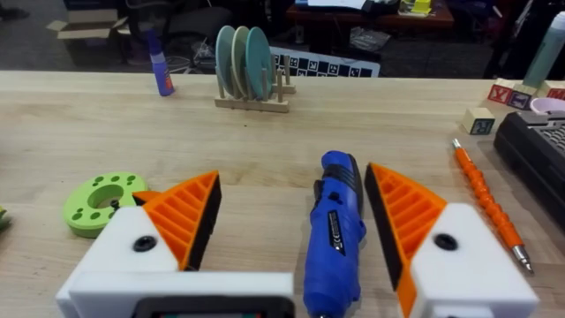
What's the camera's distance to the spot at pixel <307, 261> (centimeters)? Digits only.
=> 28
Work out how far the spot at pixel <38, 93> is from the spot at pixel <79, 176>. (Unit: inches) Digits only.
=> 12
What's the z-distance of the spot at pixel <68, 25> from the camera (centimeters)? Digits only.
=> 297
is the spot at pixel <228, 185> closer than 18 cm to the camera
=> no
